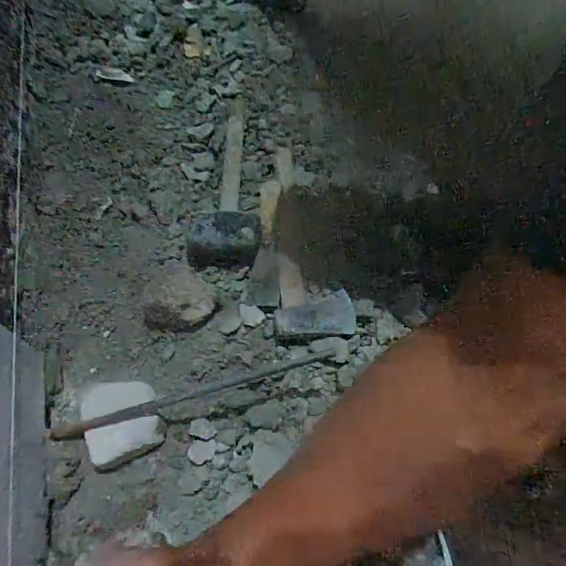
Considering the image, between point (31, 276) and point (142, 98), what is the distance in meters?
0.387

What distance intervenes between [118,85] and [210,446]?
0.667 metres

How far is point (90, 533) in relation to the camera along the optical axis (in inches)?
15.94

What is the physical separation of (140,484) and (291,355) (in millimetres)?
212

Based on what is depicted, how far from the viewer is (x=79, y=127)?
703 millimetres

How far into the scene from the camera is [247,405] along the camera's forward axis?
475 millimetres

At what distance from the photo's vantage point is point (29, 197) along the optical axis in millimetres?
606

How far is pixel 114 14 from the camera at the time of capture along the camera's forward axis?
86.3cm

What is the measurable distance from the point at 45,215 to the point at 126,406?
0.322m

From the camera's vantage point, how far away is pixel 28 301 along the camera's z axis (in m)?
0.529

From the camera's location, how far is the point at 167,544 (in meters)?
0.402

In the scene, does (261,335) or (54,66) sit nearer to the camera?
(261,335)

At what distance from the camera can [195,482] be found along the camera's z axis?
439 millimetres

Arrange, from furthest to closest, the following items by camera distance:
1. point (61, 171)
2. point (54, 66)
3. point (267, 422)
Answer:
point (54, 66) → point (61, 171) → point (267, 422)

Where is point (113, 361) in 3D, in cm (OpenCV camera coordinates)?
(-21.0, 9.7, 51.3)

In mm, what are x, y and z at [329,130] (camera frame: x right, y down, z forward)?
(82, -270, 731)

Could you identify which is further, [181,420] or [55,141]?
[55,141]

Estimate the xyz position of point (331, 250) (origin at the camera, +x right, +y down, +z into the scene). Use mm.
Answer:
(66, -44, 557)

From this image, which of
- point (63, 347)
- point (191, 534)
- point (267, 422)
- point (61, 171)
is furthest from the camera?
point (61, 171)

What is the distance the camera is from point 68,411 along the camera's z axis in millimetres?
469

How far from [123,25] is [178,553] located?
90.7cm

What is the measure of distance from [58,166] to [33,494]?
0.476 meters

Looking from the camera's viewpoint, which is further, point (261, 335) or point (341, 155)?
point (341, 155)
